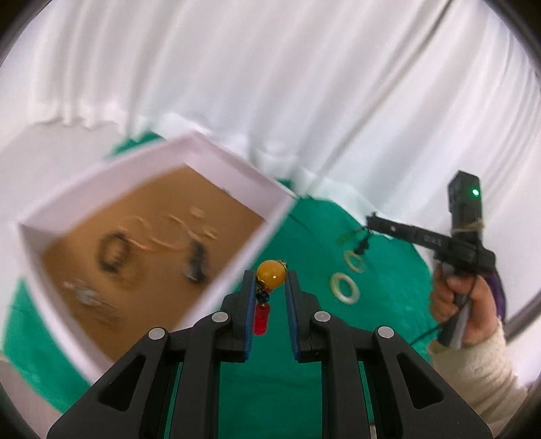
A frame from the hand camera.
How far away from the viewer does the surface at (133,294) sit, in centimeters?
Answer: Around 26.0 cm.
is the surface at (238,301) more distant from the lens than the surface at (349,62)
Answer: no
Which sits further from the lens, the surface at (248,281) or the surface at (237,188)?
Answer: The more distant is the surface at (237,188).
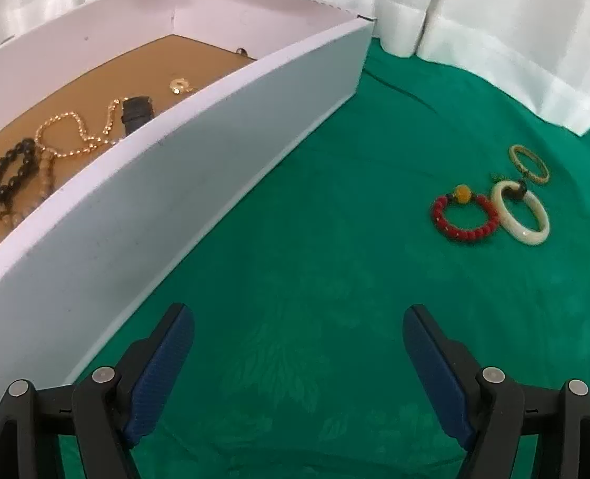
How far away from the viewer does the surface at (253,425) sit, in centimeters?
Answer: Around 15.2 cm.
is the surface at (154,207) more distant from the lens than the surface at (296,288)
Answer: no
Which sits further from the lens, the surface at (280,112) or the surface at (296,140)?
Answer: The more distant is the surface at (296,140).
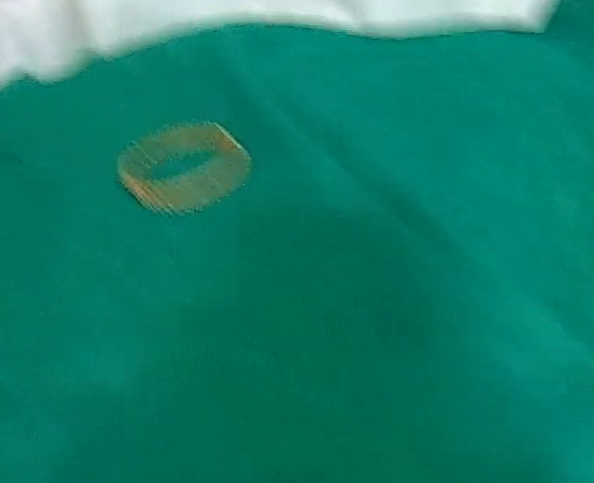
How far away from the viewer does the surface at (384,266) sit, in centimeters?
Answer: Around 23.0 cm.
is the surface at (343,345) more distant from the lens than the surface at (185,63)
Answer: no
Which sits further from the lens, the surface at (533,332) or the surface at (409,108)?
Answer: The more distant is the surface at (409,108).
